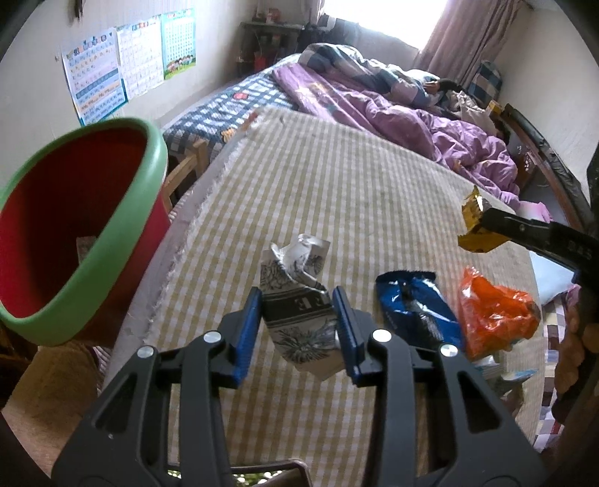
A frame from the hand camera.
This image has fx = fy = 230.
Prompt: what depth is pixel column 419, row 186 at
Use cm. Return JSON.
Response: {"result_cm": 27.3}

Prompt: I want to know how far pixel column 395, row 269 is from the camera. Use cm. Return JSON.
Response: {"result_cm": 19.5}

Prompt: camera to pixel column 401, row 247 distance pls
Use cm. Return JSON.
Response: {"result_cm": 21.0}

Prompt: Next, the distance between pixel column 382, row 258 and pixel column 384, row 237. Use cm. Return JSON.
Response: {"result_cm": 2.4}

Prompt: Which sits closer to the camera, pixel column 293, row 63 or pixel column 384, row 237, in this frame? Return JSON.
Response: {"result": "pixel column 384, row 237"}

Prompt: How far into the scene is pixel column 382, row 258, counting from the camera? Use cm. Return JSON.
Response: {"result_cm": 19.9}

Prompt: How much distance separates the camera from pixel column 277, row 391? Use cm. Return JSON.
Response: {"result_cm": 12.6}

